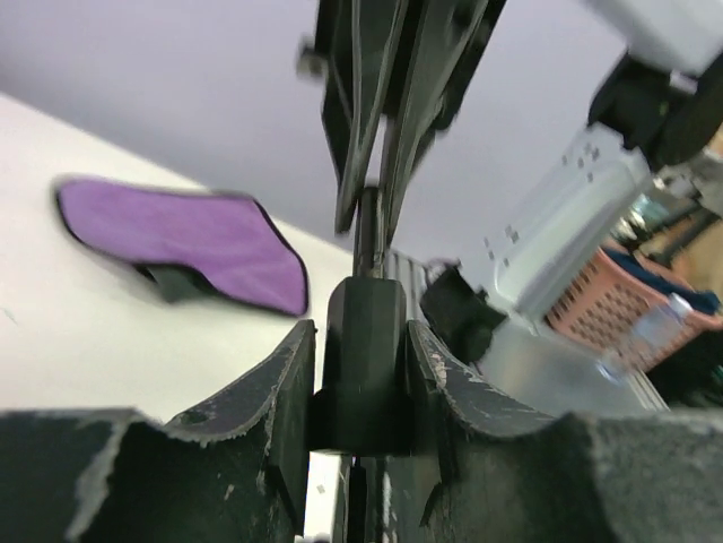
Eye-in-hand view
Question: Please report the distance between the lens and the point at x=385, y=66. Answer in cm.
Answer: Approx. 15.0cm

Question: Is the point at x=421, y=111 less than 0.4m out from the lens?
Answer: Yes

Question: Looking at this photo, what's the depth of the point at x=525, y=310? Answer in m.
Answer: Approx. 0.866m

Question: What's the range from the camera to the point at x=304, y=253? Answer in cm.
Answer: Approx. 66.9cm

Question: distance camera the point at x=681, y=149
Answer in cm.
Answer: Approx. 38.0cm

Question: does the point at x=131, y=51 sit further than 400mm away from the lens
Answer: Yes

